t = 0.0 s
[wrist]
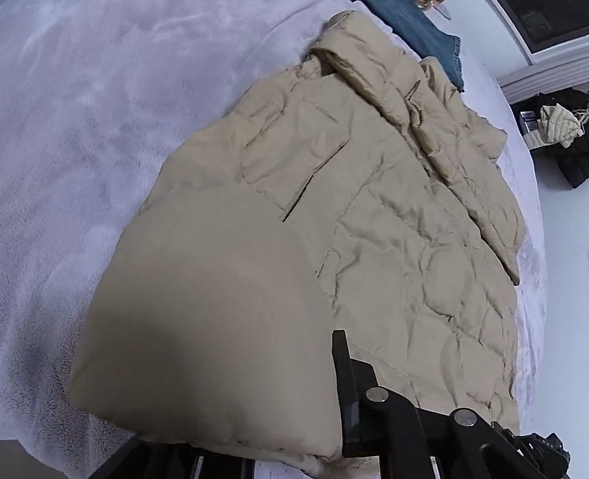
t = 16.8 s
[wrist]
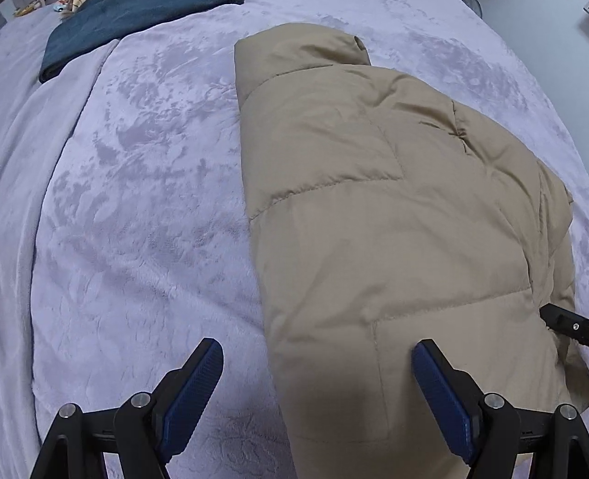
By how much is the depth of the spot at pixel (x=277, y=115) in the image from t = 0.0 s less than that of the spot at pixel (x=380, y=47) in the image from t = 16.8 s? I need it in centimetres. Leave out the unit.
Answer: 15.7
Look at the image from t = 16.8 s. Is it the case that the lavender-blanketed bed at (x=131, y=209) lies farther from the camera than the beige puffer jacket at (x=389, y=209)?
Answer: yep
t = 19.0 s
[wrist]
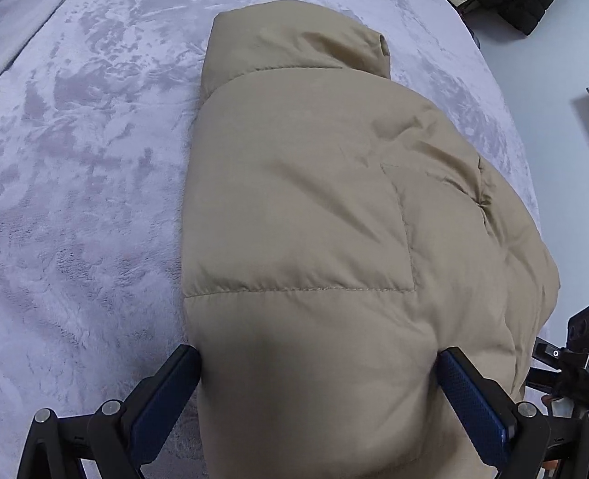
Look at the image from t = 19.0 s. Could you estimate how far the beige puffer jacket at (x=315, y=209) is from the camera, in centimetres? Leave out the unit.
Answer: 10.2
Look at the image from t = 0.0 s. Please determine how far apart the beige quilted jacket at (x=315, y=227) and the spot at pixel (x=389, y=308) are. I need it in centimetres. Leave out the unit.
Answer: 8.6
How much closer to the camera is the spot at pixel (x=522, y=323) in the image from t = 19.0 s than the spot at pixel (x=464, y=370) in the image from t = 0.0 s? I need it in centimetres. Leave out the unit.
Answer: 12.0
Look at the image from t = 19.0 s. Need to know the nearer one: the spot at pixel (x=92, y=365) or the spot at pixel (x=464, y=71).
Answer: spot at pixel (x=92, y=365)
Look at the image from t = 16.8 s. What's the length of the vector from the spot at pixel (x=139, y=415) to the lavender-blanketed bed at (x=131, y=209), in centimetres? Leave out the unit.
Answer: 23.5
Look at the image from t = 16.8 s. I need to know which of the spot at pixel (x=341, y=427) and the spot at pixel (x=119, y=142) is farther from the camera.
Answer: spot at pixel (x=119, y=142)
